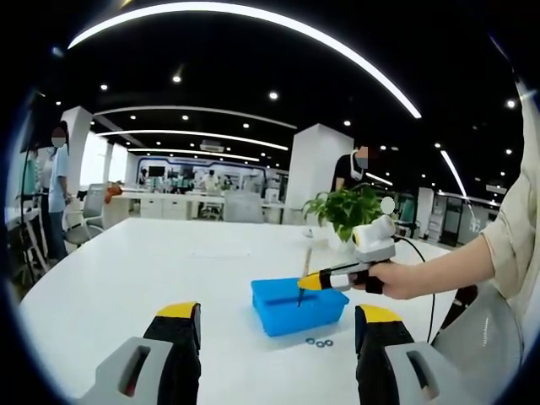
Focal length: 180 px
measured depth of the surface at (206, 237): 0.75 metres
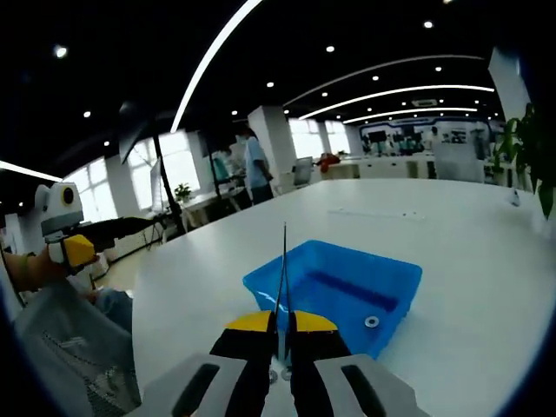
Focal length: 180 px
measured depth of the surface at (368, 196): 0.61 metres
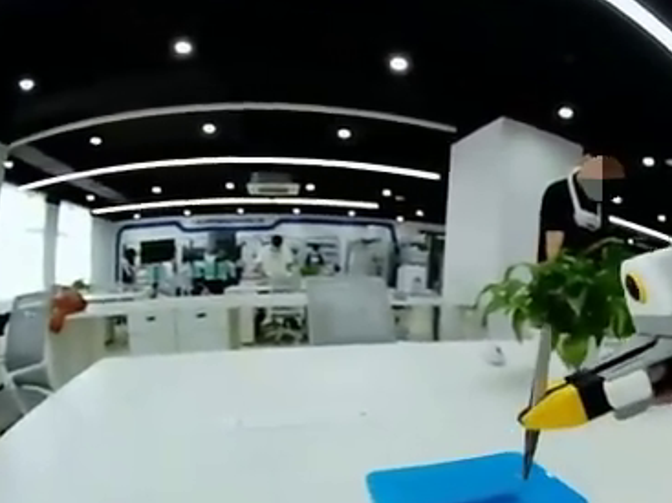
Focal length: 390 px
measured depth of the surface at (163, 200): 5.59 metres
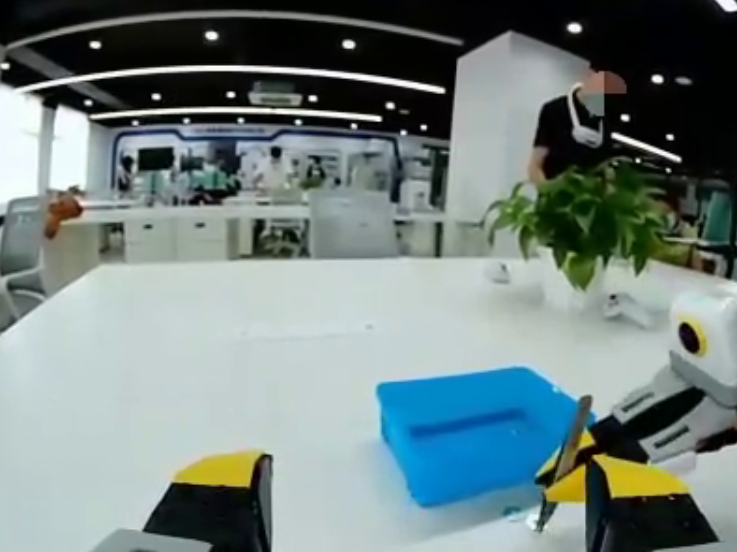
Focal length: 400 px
measured depth of the surface at (582, 42): 2.83 metres
